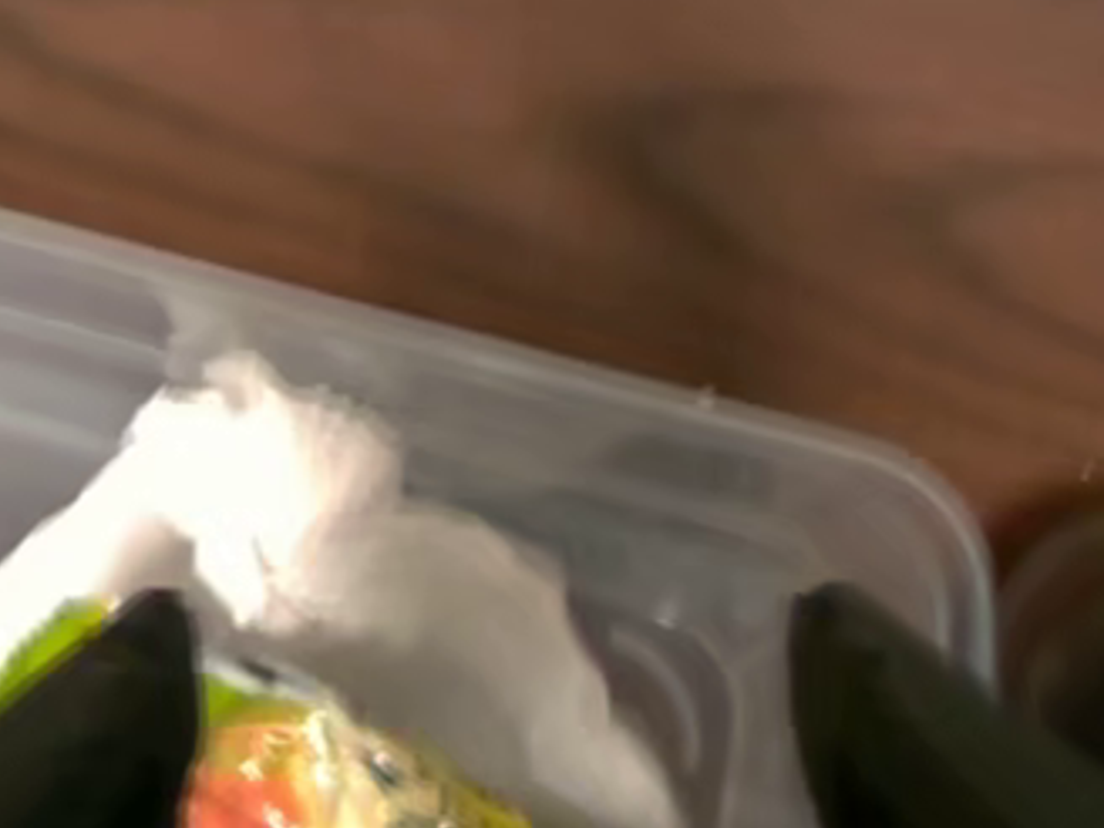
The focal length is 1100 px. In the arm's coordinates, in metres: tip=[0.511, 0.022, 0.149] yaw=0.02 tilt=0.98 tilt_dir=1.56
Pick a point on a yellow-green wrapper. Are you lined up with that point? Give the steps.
Yellow-green wrapper: pixel (284, 792)
Where the gripper would land, going straight down: (455, 765)
Error right in the image: about -0.030 m
Error up in the image: about -0.005 m
Image right, in the arm's axes = (cos(yaw), sin(yaw)) = (cos(0.02), sin(0.02)) = (1.000, 0.020)
Image up, in the arm's axes = (-sin(yaw), cos(yaw)) = (-0.020, 1.000)
Move = error right * image right + error up * image up = -0.030 * (1.000, 0.020) + (-0.005) * (-0.020, 1.000) = (-0.030, -0.006) m
Target = tip + move = (0.511, 0.022) + (-0.030, -0.006) = (0.481, 0.016) m
Length of the move = sqrt((-0.030)^2 + (-0.006)^2) = 0.031 m
Lined up (within 0.02 m)? 0.031 >= 0.02, so no
